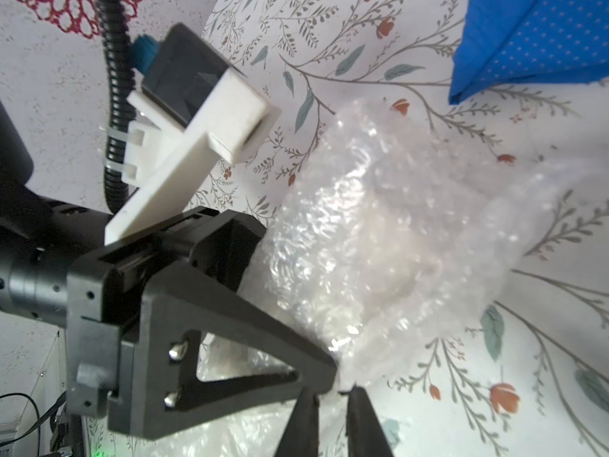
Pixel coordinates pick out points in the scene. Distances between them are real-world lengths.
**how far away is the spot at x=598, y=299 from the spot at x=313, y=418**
~12.1 cm

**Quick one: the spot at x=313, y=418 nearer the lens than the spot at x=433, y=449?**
Yes

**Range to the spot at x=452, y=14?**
~19.1 cm

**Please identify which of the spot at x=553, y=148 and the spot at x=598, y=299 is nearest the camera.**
The spot at x=598, y=299

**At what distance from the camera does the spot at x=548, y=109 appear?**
~13.8 cm

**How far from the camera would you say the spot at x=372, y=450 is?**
~6.6 cm

